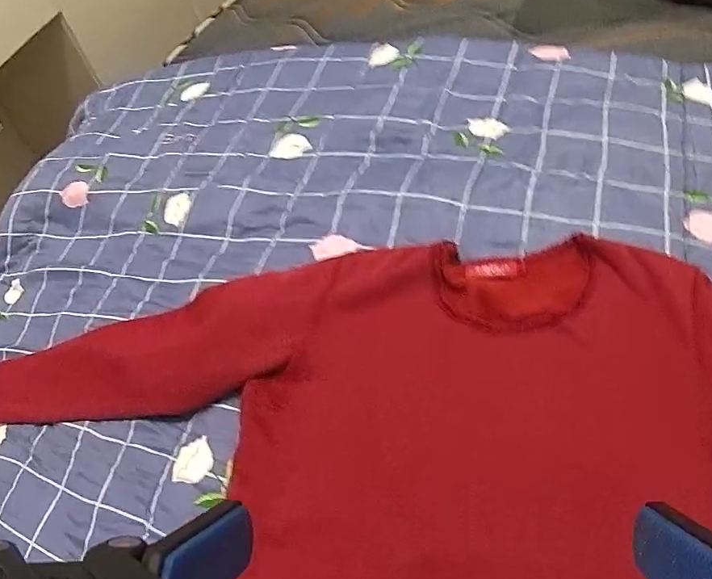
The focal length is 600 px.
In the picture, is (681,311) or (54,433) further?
(54,433)

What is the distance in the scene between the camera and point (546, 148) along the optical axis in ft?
2.069

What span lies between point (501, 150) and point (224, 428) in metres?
0.416

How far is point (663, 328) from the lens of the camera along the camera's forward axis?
0.458 m

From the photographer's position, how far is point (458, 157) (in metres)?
0.659

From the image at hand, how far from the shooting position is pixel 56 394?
0.628m

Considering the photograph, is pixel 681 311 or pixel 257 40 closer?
pixel 681 311

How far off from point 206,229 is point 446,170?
0.294m

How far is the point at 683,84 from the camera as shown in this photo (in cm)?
65.2

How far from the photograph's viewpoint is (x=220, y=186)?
749 mm

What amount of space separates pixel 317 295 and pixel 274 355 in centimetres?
7.3

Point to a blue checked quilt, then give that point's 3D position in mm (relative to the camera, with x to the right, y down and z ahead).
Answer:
(520, 148), at (179, -161, 642)

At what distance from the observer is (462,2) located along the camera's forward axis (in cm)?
99.2

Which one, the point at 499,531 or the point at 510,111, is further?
the point at 510,111

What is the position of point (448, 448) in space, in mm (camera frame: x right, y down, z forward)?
(71, 124, 452)

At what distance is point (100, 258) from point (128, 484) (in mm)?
347

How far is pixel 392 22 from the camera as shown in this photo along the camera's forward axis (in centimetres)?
100.0

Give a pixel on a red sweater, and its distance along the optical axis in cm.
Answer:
(462, 415), 46.7 cm

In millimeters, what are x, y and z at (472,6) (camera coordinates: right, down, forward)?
(189, -511, 973)
